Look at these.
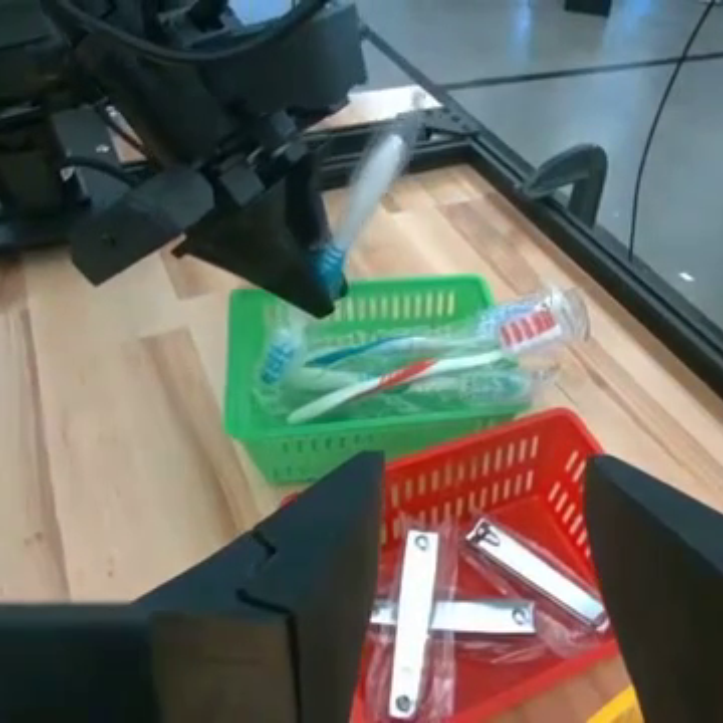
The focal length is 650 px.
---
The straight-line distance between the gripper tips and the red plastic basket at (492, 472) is 22.2cm.
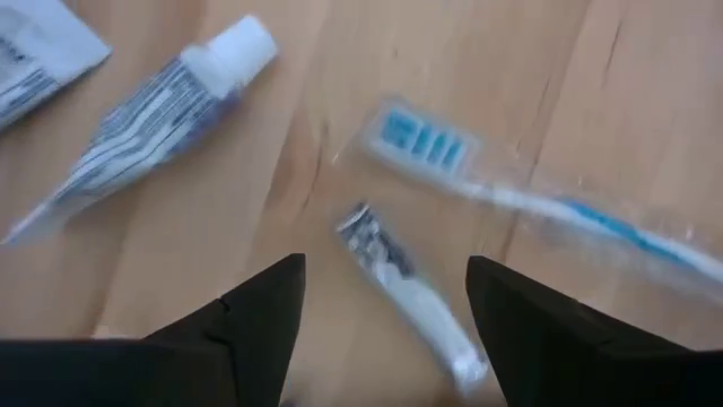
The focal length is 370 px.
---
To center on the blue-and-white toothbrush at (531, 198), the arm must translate right.
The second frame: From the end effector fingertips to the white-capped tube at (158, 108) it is 8.7cm.
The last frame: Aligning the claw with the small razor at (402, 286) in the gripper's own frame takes 0.5cm right and 1.4cm down.
